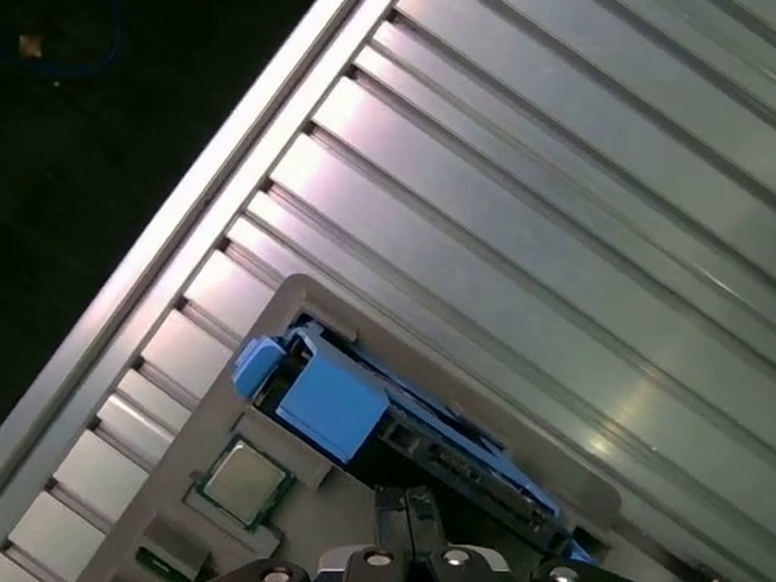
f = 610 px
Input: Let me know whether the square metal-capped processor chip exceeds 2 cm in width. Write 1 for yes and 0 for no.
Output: 1
